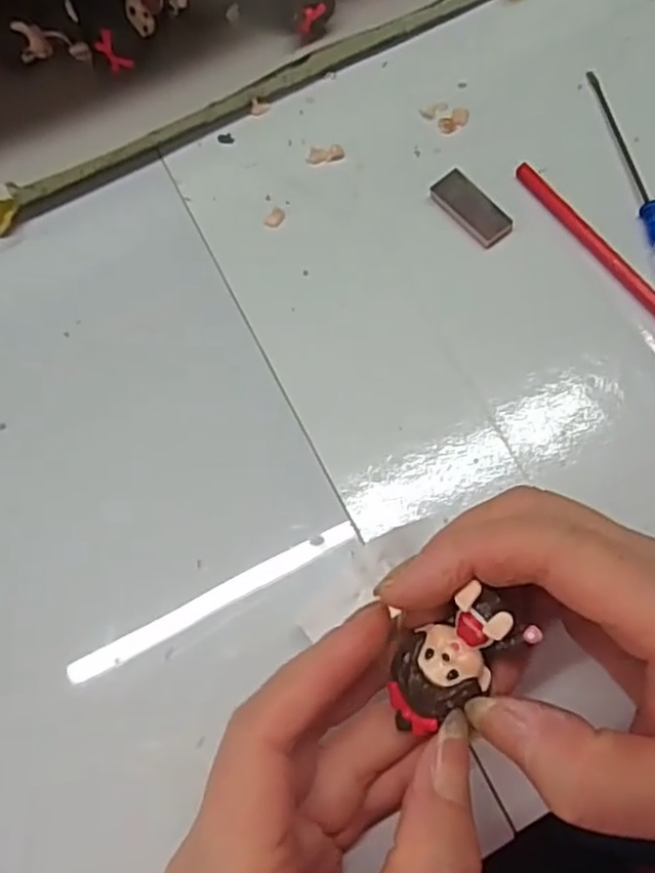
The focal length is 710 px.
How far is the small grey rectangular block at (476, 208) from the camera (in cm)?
28.6
